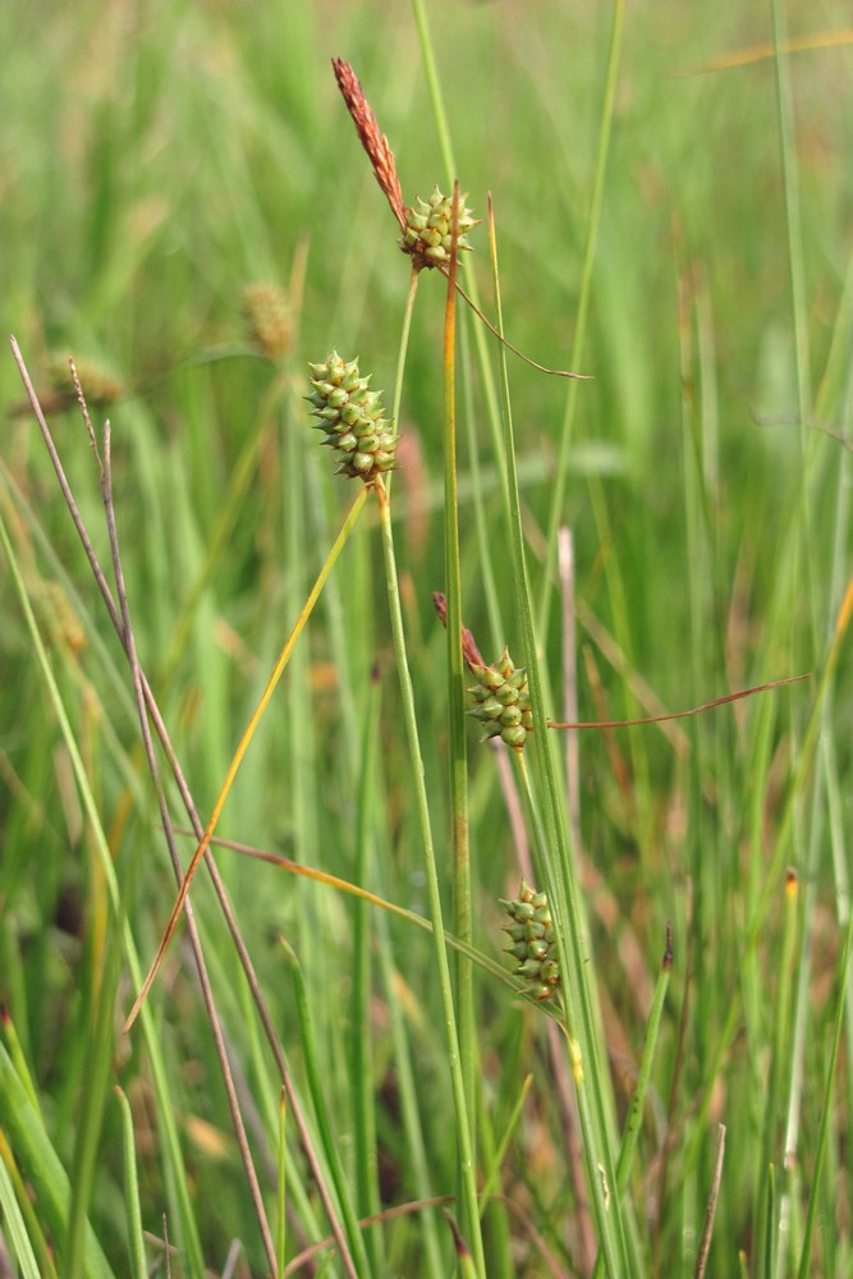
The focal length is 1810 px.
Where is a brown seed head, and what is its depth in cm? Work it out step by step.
Location: (371, 137)
Edge pixels: (338, 58), (404, 229)
Size in pixels = √((404 − 338)² + (229 − 58)²) = 183 px
True size ≈ 2.3 cm
Depth = focal length × true size ÷ size in pixels = 1810 × 2.3 ÷ 183 = 22.7 cm
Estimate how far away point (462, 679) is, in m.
0.237
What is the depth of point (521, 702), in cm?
23.9
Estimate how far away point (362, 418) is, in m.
0.222
